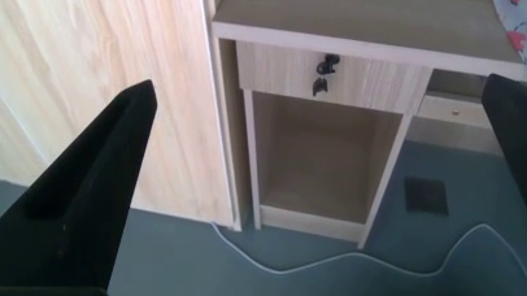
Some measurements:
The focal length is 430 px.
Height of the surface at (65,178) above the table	29.8 centimetres
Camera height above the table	37.9 centimetres
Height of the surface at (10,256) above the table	30.4 centimetres
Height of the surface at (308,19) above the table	0.0 centimetres
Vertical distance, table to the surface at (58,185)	29.9 centimetres
